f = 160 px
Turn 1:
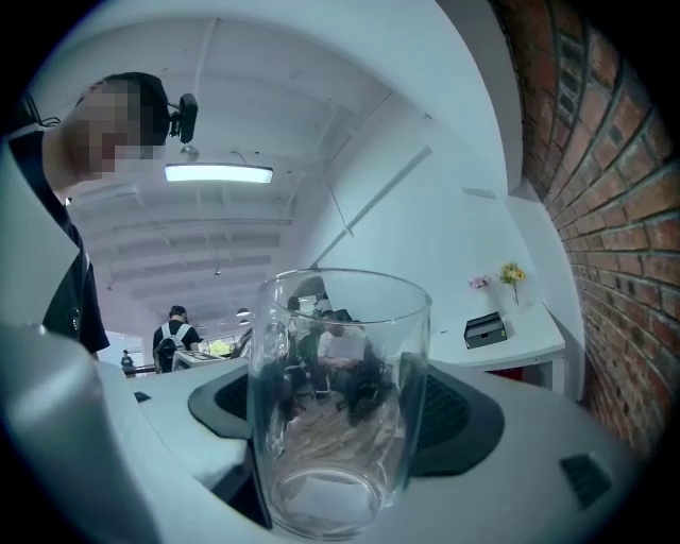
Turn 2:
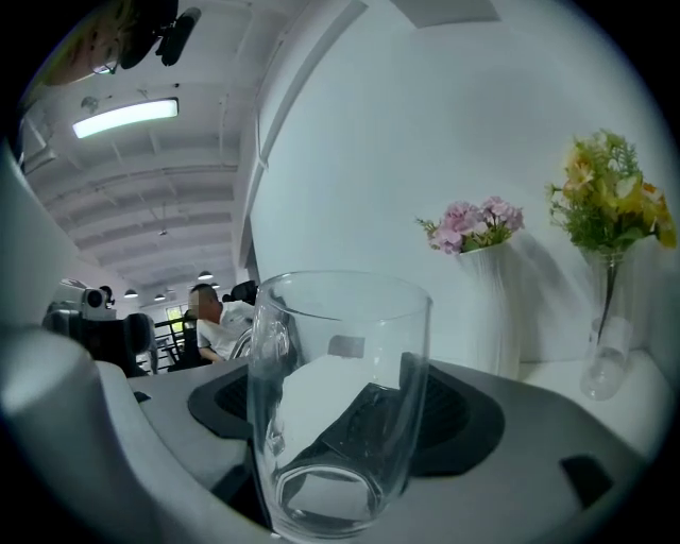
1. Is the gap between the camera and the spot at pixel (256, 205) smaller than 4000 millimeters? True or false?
true
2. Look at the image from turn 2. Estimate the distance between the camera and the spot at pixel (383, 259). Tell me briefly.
About 418 millimeters from the camera.
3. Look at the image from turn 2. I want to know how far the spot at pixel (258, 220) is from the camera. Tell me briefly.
1506 millimeters or so.
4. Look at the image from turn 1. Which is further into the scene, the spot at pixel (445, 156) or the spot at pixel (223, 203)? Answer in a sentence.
The farther one is the spot at pixel (223, 203).
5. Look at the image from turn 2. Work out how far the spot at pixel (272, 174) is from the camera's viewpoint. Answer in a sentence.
The spot at pixel (272, 174) sits about 1025 millimeters away.
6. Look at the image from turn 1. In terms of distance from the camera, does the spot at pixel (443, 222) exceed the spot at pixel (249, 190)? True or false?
false
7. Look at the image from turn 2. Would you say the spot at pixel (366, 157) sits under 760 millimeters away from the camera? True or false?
true
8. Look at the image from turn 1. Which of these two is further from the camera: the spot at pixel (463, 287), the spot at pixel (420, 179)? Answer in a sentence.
That would be the spot at pixel (420, 179).
